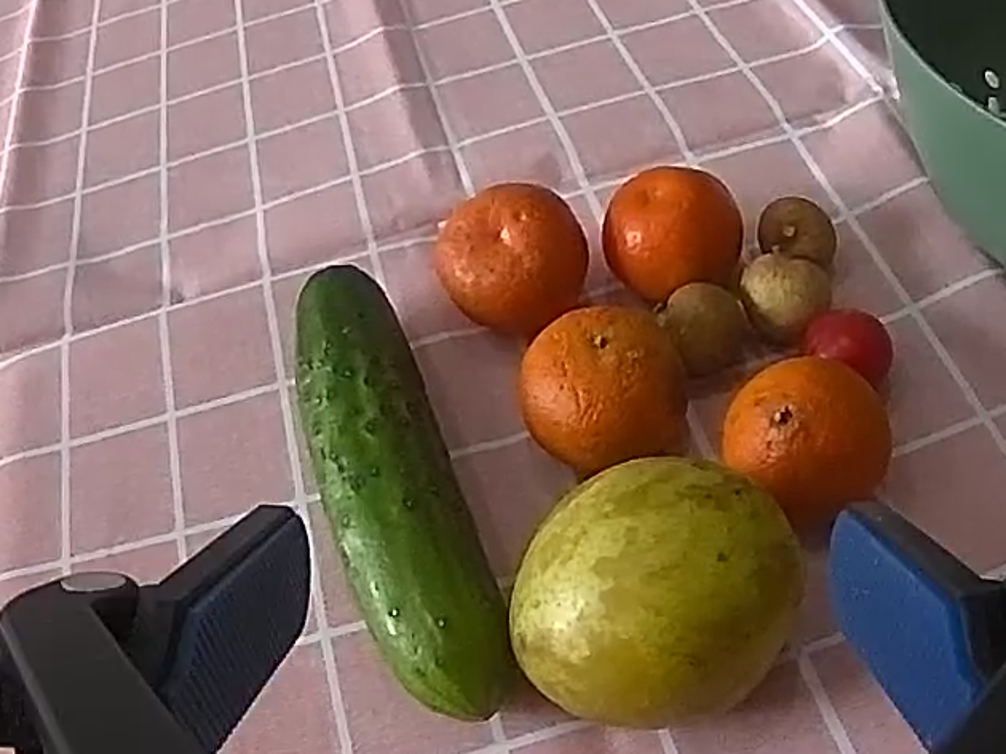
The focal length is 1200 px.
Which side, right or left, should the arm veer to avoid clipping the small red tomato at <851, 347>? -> left
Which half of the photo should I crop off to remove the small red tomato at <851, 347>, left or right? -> right
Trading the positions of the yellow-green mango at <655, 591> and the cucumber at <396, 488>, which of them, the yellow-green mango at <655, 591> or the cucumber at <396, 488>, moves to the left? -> the yellow-green mango
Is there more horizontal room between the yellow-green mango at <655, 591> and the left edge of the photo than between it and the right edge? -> yes
